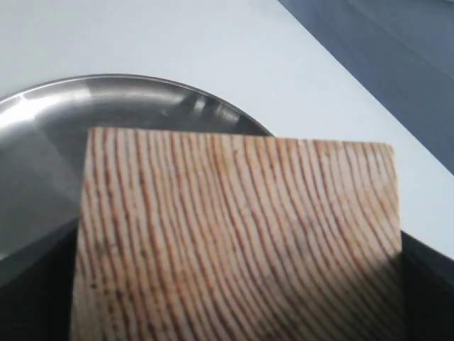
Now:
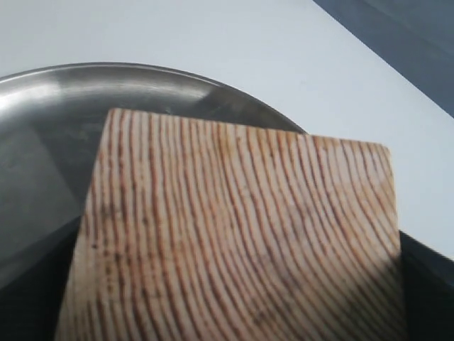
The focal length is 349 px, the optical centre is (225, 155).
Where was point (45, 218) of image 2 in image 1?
[63, 191]
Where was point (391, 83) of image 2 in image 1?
[350, 90]
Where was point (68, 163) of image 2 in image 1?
[80, 151]
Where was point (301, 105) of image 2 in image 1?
[269, 108]
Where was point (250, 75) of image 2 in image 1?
[229, 82]
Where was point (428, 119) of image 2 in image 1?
[378, 123]
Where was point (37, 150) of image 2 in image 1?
[57, 141]
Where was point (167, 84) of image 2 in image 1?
[158, 89]
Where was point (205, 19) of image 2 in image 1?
[193, 31]
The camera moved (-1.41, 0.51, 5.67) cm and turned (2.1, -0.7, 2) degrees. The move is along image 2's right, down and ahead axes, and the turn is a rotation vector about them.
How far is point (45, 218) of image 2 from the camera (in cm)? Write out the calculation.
Same point in image 1: (63, 191)
Lens distortion: small
With the camera's turn undone = (63, 191) rotated by (-2.1, 0.7, -2) degrees = (69, 209)
Shift in x = 69 - 45 = 24 px
Pixels from centre = 69 - 225 = -156 px
Depth = (focal length * move right - pixels from centre * move ahead) / shift = (349 * (-1.41) - (-156) * 5.67) / 24 = (-492.09 - (-884.52)) / 24 = 392.43 / 24 = 16.4 cm
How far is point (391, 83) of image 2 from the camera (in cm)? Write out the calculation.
Same point in image 1: (350, 90)
Lens distortion: small
With the camera's turn undone = (350, 90) rotated by (-2.1, 0.7, -2) degrees = (352, 99)
Shift in x = 352 - 391 = -39 px
Pixels from centre = 352 - 225 = 127 px
Depth = (focal length * move right - pixels from centre * move ahead) / shift = (349 * (-1.41) - 127 * 5.67) / (-39) = (-492.09 - 720.09) / (-39) = -1212.18 / (-39) = 31.1 cm
